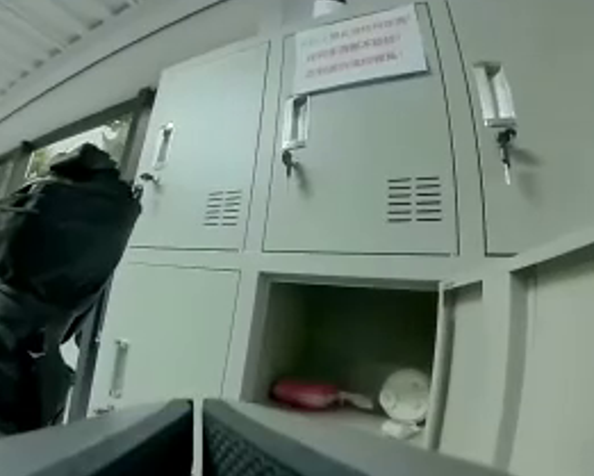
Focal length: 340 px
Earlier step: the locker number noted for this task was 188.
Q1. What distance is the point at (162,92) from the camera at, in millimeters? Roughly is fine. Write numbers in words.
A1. Seven hundred eighteen millimetres.

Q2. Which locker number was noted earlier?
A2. The locker number noted earlier was 188.

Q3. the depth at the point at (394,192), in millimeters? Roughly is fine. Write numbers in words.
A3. Four hundred sixty-six millimetres.

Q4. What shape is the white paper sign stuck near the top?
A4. The sign is rectangular.

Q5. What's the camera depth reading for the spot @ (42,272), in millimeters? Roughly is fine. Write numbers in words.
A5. One hundred forty-four millimetres.

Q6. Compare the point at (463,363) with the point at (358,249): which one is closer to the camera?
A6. The point at (463,363).

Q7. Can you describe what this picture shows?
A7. A tilted view of pale metal lockers, with one lower compartment open and holding a red item and a white item, and a bulky black item on the left.

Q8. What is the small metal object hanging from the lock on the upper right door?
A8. A key

